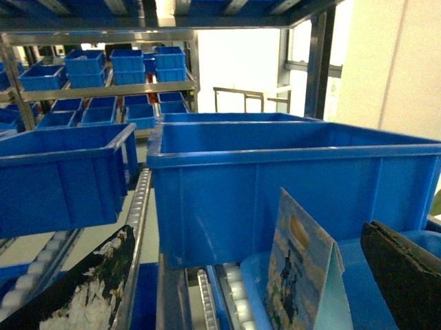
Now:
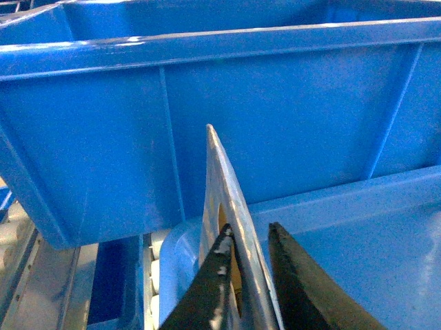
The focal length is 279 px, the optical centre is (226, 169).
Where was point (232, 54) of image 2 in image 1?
[290, 159]
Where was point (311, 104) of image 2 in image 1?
[328, 186]
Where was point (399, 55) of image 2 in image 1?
[373, 162]
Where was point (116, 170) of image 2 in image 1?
[223, 217]
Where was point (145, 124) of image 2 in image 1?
[243, 191]
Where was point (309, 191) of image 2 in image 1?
hidden
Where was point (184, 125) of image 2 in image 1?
[262, 193]
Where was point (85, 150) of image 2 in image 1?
[211, 203]
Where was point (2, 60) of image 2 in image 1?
[194, 158]
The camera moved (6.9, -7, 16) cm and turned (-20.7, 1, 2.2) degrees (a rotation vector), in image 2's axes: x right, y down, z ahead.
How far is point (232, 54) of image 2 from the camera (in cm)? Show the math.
Match in image 1: (290, 159)
Lens distortion: small
Without the rotation = (290, 159) rotated by (20.7, -1, -2.2) degrees = (288, 50)
Shift in x = 288 - 232 = 56 px
Pixels from centre = 288 - 226 = 62 px
Depth = (focal length * move right - pixels from centre * move ahead) / shift = (279 * 6.9 - 62 * 16) / 56 = (1925.1 - 992) / 56 = 933.1 / 56 = 16.7 cm
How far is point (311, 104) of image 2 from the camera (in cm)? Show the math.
Match in image 1: (328, 186)
Lens distortion: small
Without the rotation = (328, 186) rotated by (20.7, -1, -2.2) degrees = (326, 79)
Shift in y = 79 - 104 = -25 px
Pixels from centre = 79 - 169 = -90 px
Depth = (focal length * move down - pixels from centre * move ahead) / shift = (279 * (-7) - (-90) * 16) / (-25) = (-1953 - (-1440)) / (-25) = -513 / (-25) = 20.5 cm
